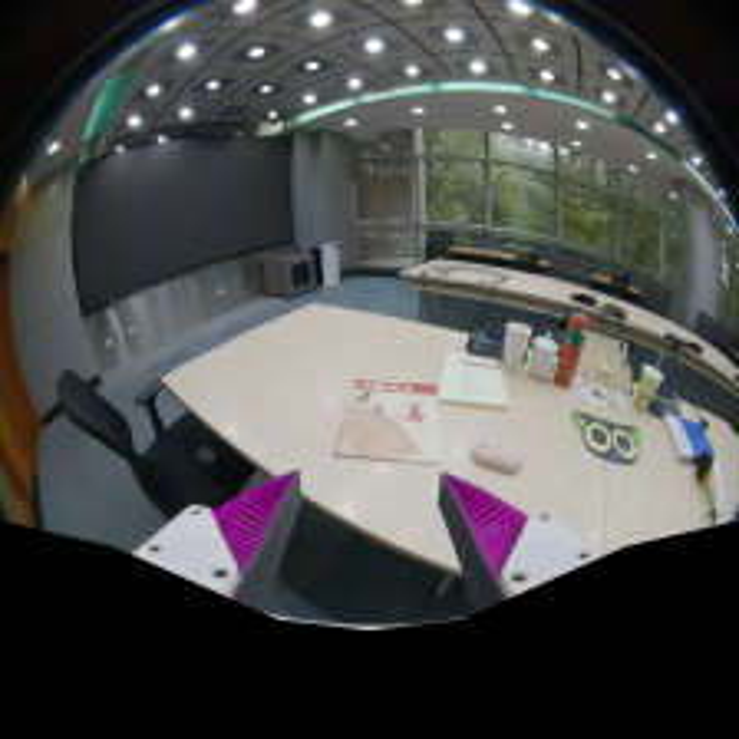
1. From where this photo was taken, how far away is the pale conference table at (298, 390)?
About 75.5 cm.
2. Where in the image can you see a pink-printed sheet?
(390, 420)
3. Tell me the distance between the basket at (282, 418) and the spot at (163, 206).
I can't find the basket in this picture.
